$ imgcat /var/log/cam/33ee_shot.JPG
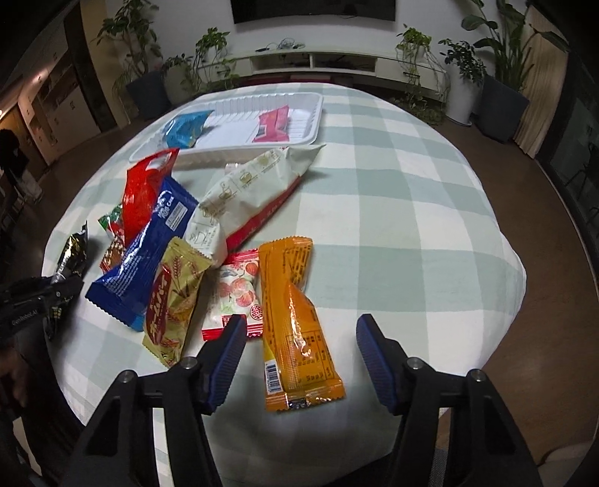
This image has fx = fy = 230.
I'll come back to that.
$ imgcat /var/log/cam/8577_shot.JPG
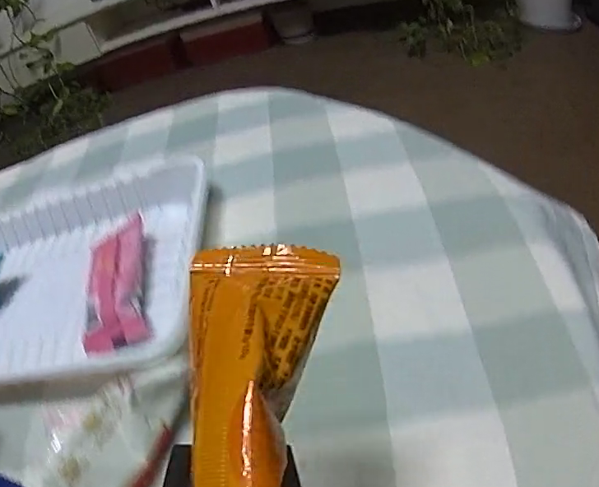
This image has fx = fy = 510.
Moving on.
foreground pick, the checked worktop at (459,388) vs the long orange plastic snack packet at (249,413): the long orange plastic snack packet
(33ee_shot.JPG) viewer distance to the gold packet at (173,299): 12 centimetres
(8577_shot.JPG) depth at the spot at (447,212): 33 centimetres
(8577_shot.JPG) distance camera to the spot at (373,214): 34 centimetres
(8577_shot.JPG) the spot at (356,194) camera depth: 36 centimetres
